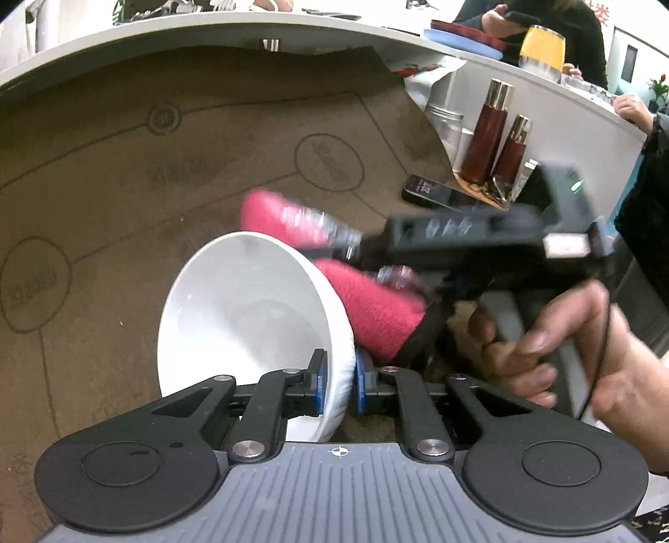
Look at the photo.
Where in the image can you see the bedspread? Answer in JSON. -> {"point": null}
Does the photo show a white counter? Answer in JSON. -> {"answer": true}
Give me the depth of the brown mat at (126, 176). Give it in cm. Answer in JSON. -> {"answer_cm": 25.4}
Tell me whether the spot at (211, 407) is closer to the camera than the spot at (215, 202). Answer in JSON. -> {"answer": true}
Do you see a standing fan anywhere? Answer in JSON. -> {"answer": false}
